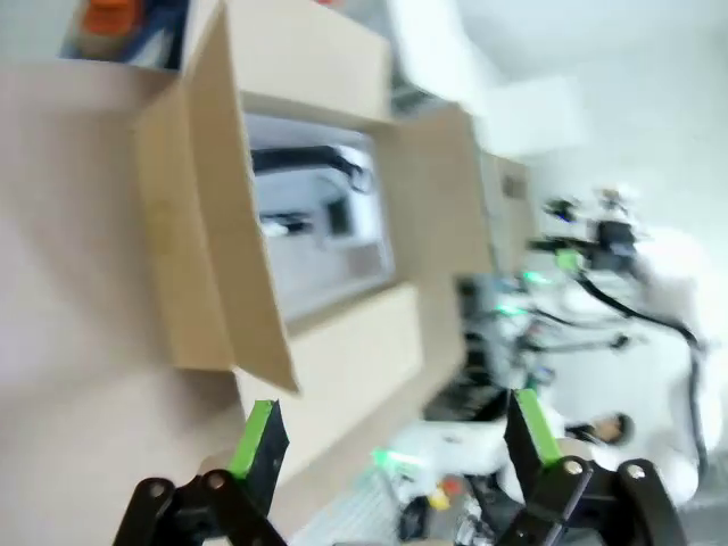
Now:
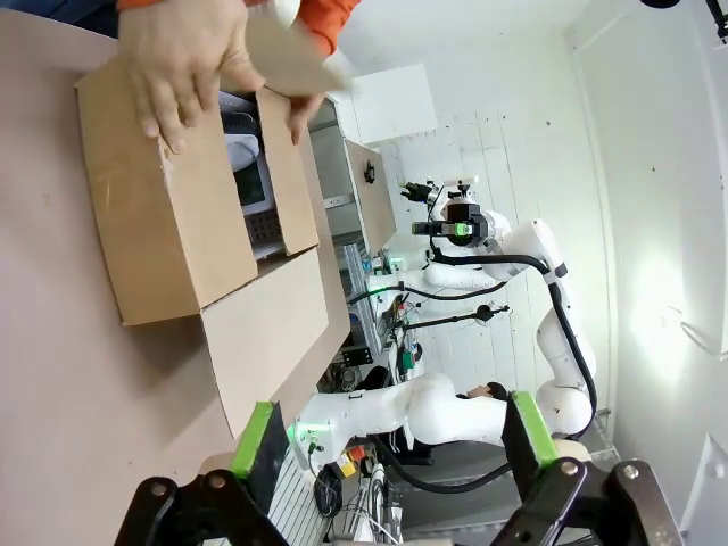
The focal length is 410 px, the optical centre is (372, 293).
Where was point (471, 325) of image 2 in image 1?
[606, 354]
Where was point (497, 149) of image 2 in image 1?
[643, 165]
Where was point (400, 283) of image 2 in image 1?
[533, 306]
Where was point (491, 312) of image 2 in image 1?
[629, 342]
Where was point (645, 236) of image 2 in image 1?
out of view
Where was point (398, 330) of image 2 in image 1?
[529, 354]
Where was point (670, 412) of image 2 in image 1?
out of view
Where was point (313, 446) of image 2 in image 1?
[404, 478]
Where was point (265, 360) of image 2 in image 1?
[320, 412]
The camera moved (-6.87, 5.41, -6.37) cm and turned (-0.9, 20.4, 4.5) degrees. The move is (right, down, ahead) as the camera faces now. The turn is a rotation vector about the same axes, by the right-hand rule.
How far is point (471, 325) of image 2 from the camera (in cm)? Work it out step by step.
Same point in image 1: (606, 354)
Lens distortion: too large to triangulate
Estimated depth ≈ 371.5 cm
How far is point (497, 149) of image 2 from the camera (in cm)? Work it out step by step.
Same point in image 1: (643, 165)
Lens distortion: too large to triangulate
Estimated depth ≈ 323.4 cm
